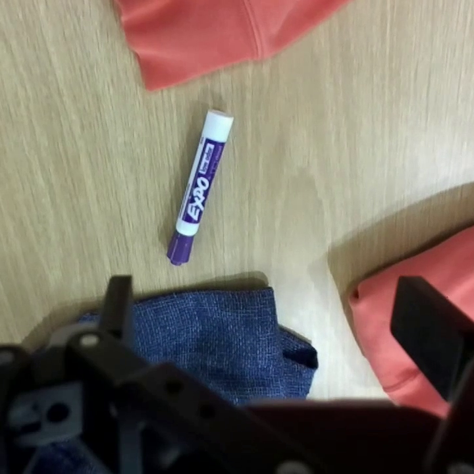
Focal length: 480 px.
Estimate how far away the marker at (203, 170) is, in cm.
35.1
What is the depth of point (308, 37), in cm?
31.9
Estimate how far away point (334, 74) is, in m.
0.332
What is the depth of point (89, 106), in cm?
32.6
